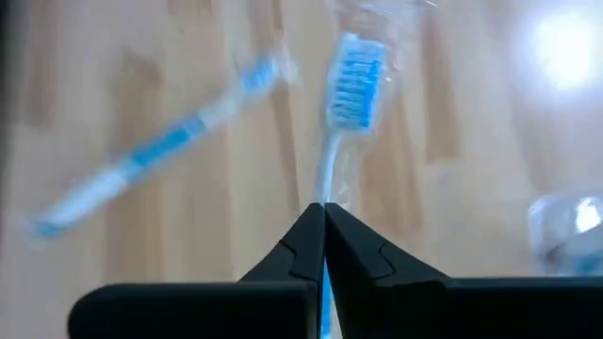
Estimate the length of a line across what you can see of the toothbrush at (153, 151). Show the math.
True span ≈ 17.8 cm
Endpoints: (34, 234), (283, 63)
Span in pixels = sqrt((283 - 34)^2 + (234 - 63)^2) = 302 px
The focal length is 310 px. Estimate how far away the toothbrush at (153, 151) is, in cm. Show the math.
Depth = focal length * true span / span in pixels = 310 * 17.8 / 302 = 18.3 cm
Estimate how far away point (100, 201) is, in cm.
17.6
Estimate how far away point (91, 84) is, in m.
0.188
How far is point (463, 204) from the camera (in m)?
0.208
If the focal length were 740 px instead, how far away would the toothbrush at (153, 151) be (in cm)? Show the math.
Depth = focal length * true span / span in pixels = 740 * 17.8 / 302 = 43.6 cm
